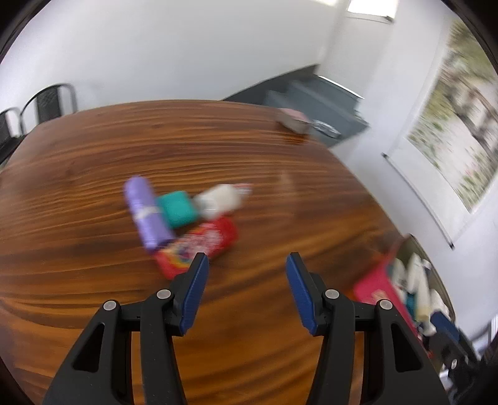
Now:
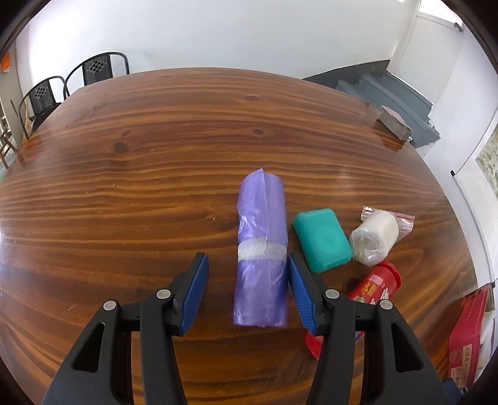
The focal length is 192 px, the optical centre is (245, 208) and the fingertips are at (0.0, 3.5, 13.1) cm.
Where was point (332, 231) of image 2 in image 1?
[181, 202]
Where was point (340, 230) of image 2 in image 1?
[187, 201]
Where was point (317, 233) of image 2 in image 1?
[170, 204]
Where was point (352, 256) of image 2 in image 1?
[198, 215]
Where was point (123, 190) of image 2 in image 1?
[72, 197]
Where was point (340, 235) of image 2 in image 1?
[187, 204]
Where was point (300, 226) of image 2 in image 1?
[162, 202]
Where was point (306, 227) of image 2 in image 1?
[164, 202]
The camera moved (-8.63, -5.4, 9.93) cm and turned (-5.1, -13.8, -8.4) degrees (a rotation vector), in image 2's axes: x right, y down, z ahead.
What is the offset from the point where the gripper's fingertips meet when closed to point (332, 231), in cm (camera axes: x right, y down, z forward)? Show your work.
Match in image 1: (181, 202)
Lens distortion: too large to triangulate
Estimated depth ~ 13.9 cm
Right of the camera ~ 6.8 cm
Down from the camera ~ 1.8 cm
From the fingertips = (right, down, depth) - fingertips = (6.8, 1.8, 13.9) - (0.0, 3.5, 13.1) = (6.8, -1.7, 0.8) cm
Between the fingers? no
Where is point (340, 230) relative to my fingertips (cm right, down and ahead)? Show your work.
Match in image 1: (187, 201)
Lens distortion: too large to triangulate
Estimated depth ~ 14.0 cm
Right of the camera ~ 7.6 cm
Down from the camera ~ 1.8 cm
From the fingertips = (right, down, depth) - fingertips = (7.6, 1.8, 14.0) - (0.0, 3.5, 13.1) = (7.6, -1.7, 0.9) cm
Between the fingers? no
